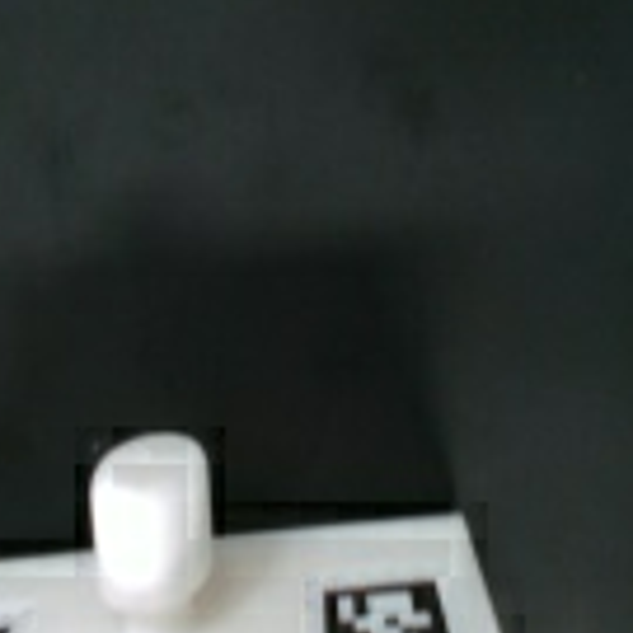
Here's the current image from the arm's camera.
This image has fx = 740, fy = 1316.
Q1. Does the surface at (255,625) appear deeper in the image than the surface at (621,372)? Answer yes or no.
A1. No.

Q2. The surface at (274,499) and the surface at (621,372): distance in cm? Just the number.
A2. 6.9

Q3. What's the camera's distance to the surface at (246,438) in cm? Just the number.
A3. 14.5

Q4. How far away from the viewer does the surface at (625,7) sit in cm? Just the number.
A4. 13.5

